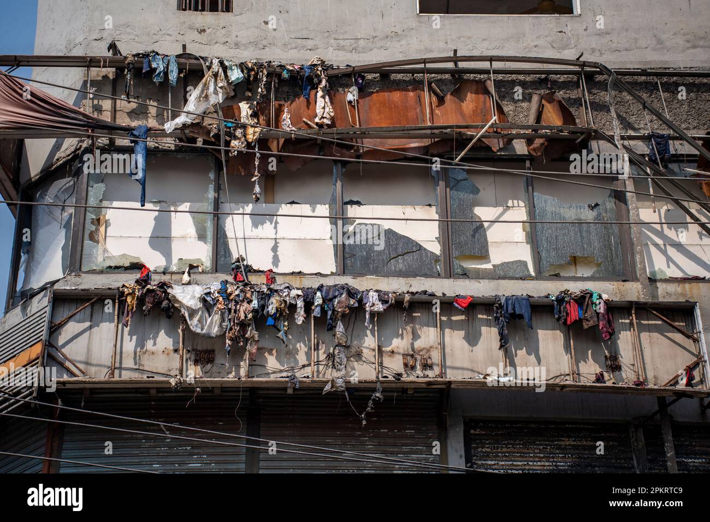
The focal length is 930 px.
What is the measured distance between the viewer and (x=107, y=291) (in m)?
12.7

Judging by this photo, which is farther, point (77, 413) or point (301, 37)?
point (301, 37)

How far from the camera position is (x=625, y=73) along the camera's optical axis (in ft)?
49.4

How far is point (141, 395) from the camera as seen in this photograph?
1266cm

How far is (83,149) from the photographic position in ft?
46.1

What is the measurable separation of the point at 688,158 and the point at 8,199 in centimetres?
1102

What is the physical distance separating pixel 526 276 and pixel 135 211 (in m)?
5.94

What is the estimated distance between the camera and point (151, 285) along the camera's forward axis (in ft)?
41.9

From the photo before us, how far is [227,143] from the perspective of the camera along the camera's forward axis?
13891mm

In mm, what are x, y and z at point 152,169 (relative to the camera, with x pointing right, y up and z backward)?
(-3095, 1396, -14188)

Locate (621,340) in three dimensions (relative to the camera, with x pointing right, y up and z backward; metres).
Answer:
(3.80, -1.14, -13.27)

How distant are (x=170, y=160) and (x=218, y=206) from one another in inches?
40.4

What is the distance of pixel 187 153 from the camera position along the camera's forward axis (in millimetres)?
14172

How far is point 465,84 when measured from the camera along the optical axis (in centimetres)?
1486

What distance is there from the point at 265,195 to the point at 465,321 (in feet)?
11.9

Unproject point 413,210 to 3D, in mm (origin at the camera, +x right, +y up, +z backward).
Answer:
(891, 774, -14250)

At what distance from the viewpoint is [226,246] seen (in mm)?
13859

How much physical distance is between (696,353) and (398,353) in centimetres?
427

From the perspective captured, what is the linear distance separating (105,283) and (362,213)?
3.94 meters
